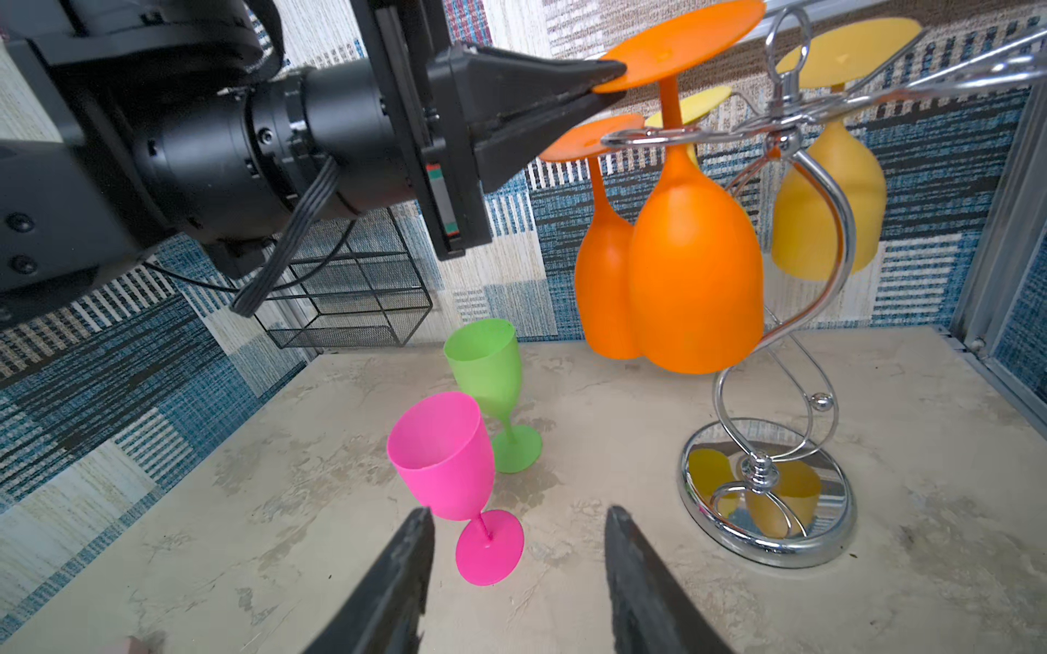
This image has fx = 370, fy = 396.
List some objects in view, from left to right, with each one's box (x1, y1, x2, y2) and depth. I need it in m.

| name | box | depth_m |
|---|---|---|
| black wire basket | [256, 209, 433, 348] | 0.754 |
| pink plastic goblet | [387, 392, 524, 586] | 0.366 |
| green plastic goblet | [444, 319, 543, 473] | 0.464 |

